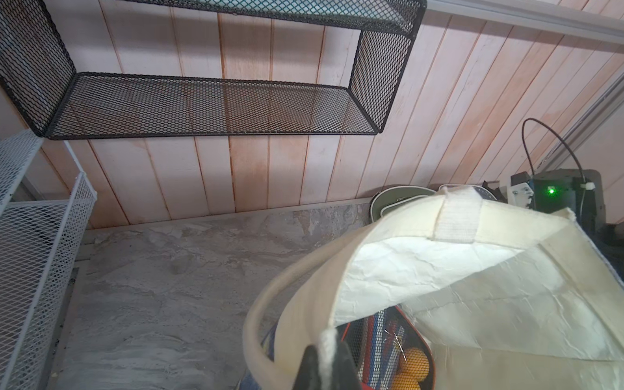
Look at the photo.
Input: What distance separates the spot at x=582, y=355 from the camera (millimeters)? Format: JSON
Output: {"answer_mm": 199}
Input: Compute the depth of the spot at x=228, y=53 in camera coordinates. (in millimeters) Format: JSON
Output: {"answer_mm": 362}
Input: Not the pixel distance, the real one: how far is the spot at x=228, y=53 from the spot at x=134, y=158 (millimeters)? Format: JSON
Output: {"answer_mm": 211}
Input: I need to know which is nearer the camera, the spot at x=158, y=386 or the spot at x=134, y=158. Format: JSON
Output: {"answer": "spot at x=158, y=386"}
